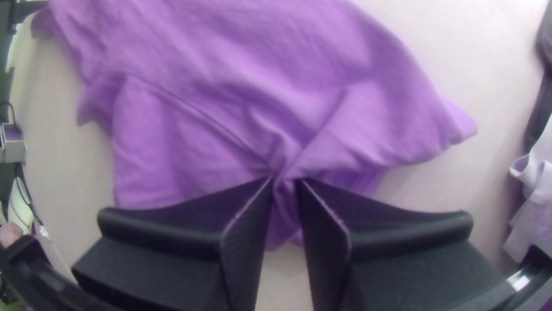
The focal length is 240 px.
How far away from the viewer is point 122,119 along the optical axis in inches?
4.91

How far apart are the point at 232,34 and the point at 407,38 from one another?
10.8 centimetres

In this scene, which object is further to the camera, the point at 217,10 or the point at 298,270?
the point at 298,270

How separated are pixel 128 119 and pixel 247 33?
89mm

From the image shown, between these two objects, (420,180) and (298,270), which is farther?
(298,270)

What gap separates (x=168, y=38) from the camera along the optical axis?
12.0 centimetres

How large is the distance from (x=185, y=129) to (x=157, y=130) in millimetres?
21

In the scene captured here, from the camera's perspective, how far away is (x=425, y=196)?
0.424 feet

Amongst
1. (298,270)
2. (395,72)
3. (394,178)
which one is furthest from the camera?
(298,270)

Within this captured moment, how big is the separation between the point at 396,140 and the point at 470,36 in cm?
10.0

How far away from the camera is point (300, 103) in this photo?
116mm

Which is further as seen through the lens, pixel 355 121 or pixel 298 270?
pixel 298 270

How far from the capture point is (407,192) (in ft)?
0.432

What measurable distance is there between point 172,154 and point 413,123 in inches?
5.31

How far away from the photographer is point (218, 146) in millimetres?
121

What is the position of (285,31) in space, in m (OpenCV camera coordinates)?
(0.005, -0.066, 0.114)

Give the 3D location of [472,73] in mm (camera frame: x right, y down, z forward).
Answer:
(131, -49, 109)

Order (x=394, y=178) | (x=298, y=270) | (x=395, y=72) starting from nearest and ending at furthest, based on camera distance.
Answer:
(x=395, y=72), (x=394, y=178), (x=298, y=270)

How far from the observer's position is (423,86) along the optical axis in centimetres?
10.5

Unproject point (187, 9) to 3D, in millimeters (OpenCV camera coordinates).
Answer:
(-57, -88, 119)

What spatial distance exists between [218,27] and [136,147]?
0.087 m

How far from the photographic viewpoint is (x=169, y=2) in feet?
0.393

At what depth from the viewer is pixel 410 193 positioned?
0.431 feet
